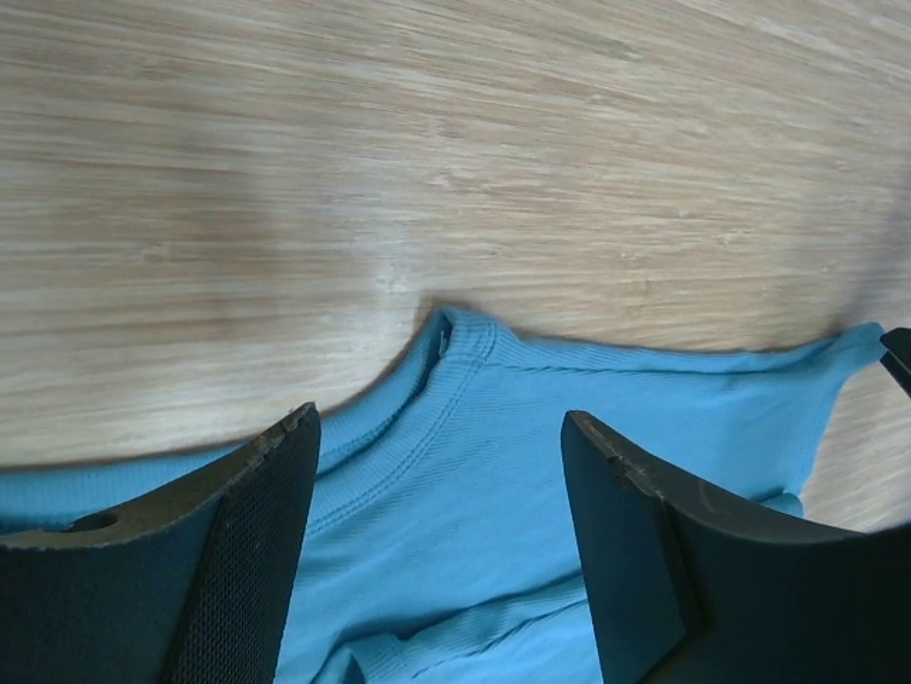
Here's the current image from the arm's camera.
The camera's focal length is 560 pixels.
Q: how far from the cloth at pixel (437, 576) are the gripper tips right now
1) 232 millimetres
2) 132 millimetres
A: 2)
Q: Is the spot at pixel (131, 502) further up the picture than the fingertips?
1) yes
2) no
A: 2)
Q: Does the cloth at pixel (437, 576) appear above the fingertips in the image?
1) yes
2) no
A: 2)
